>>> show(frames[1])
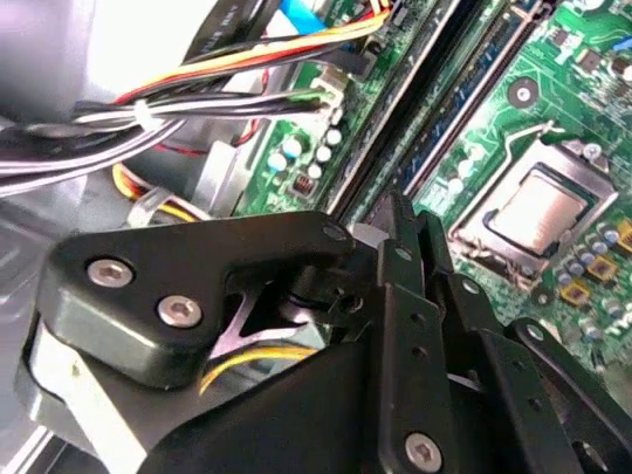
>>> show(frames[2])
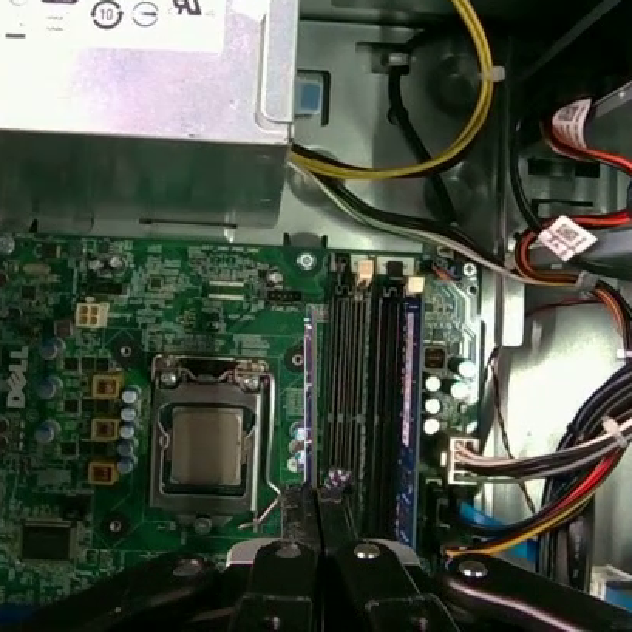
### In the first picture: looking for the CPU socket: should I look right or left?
Right

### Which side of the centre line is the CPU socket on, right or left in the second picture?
Left

